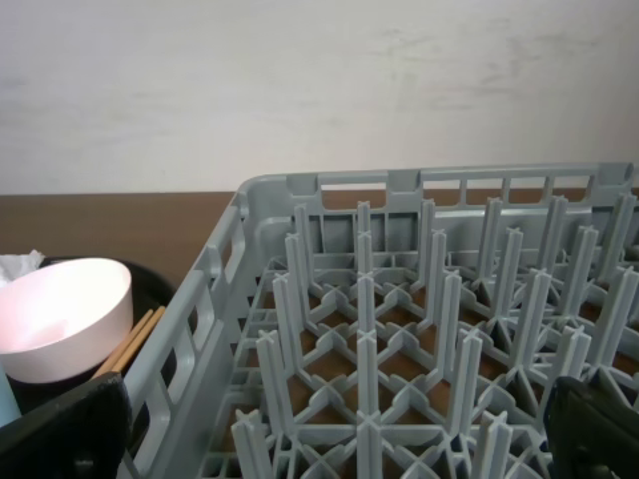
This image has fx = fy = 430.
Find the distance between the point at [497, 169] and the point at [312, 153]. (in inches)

Looks like 11.4 inches.

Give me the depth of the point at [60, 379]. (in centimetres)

Roughly 33.0 centimetres from the viewpoint.

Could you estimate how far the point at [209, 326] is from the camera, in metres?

Close to 0.285 metres.

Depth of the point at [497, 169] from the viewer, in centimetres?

Depth: 38.8 centimetres.

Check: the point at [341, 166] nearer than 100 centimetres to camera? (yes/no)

Yes.

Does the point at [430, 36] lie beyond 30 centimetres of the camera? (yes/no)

Yes.

